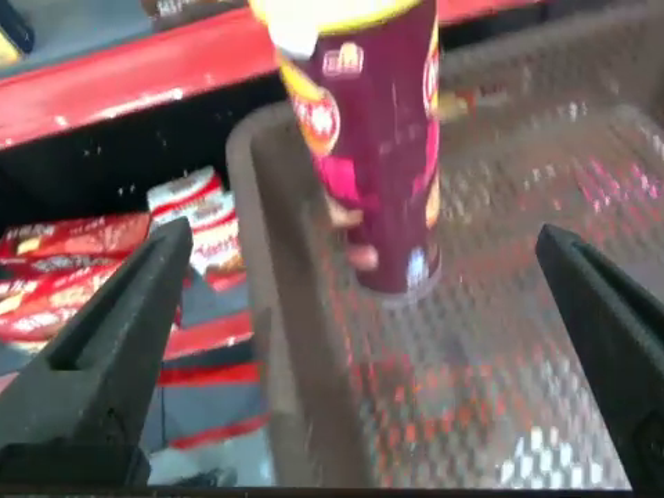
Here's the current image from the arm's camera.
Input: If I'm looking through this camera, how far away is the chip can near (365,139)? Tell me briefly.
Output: 0.20 m from the camera.
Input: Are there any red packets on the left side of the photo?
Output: Yes, there are red packets on the left.
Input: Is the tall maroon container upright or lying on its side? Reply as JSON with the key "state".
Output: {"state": "upright"}
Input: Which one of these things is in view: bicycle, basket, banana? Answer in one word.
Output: Basket
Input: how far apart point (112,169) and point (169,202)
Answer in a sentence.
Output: My estimate is 0.13 m.
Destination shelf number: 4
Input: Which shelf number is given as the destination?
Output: The destination is shelf number 4.
